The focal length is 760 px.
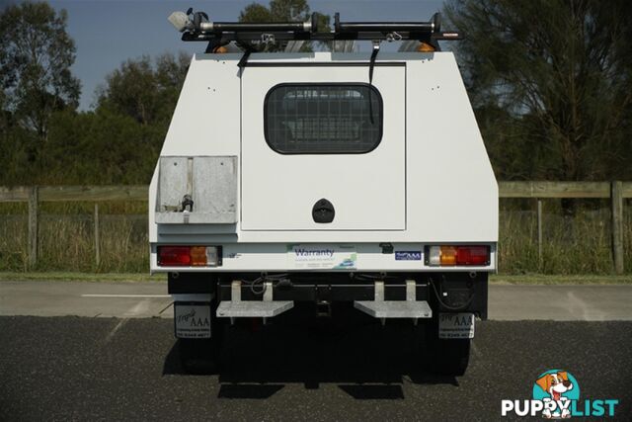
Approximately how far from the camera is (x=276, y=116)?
5.36 meters

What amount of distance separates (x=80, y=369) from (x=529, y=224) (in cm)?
793

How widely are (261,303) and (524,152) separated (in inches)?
539

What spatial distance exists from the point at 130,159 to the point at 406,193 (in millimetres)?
22176

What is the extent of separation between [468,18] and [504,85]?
6.16 ft

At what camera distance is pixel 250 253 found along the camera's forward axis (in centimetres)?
532

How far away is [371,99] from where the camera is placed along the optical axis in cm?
535

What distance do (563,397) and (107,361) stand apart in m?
3.80

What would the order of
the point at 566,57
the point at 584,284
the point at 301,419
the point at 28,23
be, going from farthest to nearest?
the point at 28,23, the point at 566,57, the point at 584,284, the point at 301,419

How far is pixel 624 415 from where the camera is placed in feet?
17.1

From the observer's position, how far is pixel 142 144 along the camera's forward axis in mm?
27469

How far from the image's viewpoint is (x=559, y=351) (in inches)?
273

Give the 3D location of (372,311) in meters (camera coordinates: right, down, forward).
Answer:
(0.38, 0.68, 5.08)

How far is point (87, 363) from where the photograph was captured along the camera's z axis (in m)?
6.53

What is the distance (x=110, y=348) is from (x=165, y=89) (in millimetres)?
40359

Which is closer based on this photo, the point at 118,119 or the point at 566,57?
the point at 566,57

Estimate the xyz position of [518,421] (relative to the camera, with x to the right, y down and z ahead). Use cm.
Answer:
(138, 143, 512)

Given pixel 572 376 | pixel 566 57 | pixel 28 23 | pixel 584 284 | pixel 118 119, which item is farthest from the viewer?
pixel 118 119

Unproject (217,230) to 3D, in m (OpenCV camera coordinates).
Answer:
(-0.68, 0.14, 5.24)

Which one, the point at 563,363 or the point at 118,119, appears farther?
the point at 118,119

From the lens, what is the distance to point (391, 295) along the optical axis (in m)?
5.38

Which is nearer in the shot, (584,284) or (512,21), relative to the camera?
(584,284)

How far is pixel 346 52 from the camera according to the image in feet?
17.9
